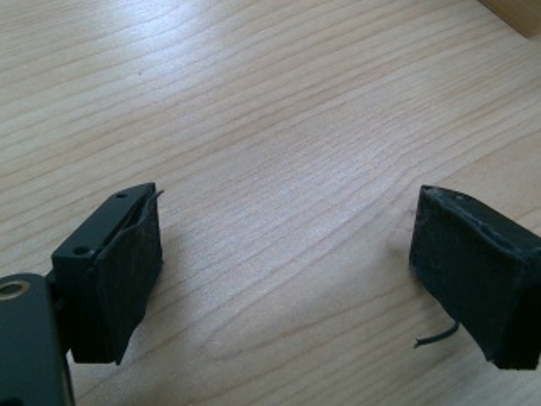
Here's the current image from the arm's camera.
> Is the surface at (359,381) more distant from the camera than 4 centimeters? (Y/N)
Y
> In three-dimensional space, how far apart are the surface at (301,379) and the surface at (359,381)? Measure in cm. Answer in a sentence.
From the surface at (301,379) to the surface at (359,381) it is 1.5 centimeters.
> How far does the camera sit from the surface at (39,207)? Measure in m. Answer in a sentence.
The distance from the camera to the surface at (39,207) is 0.111 meters.
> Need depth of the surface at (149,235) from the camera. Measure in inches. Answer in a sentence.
From the lens, the surface at (149,235) is about 3.3 inches away.
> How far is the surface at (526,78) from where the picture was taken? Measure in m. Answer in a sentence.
The z-distance from the camera to the surface at (526,78) is 0.143 meters.
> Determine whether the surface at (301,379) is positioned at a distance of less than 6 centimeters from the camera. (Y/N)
N
